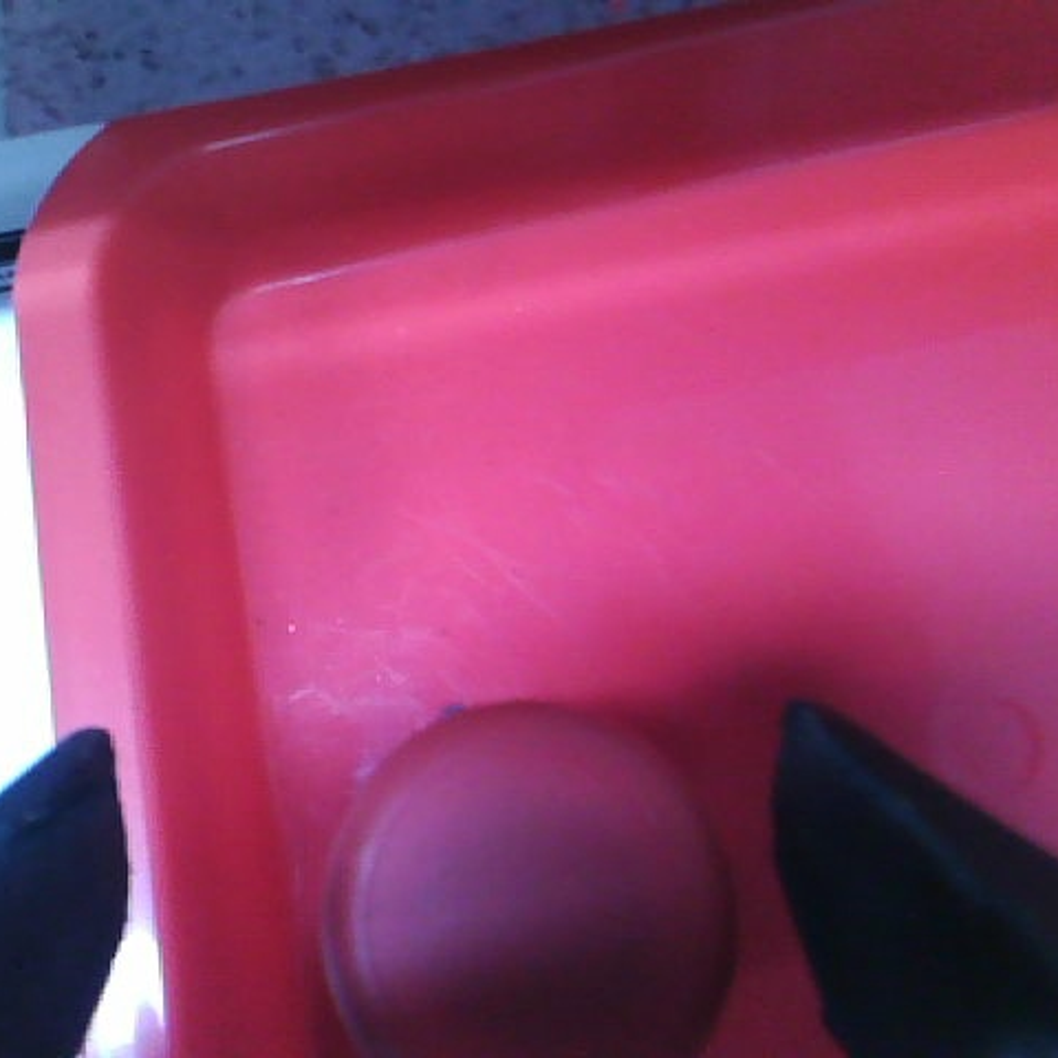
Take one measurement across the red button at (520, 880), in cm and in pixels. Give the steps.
True size ~ 3.7 cm
Edge pixels: (329, 880), (730, 880)
Apparent size = 730 - 329 = 401 px
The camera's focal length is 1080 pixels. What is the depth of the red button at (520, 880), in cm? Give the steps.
Depth = focal length * true size / apparent size = 1080 * 3.7 / 401 = 10.0 cm
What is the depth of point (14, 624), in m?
0.190
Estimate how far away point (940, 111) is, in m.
0.195
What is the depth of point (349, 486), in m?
0.191
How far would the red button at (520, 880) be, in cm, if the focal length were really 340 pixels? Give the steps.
Depth = focal length * true size / apparent size = 340 * 3.7 / 401 = 3.1 cm
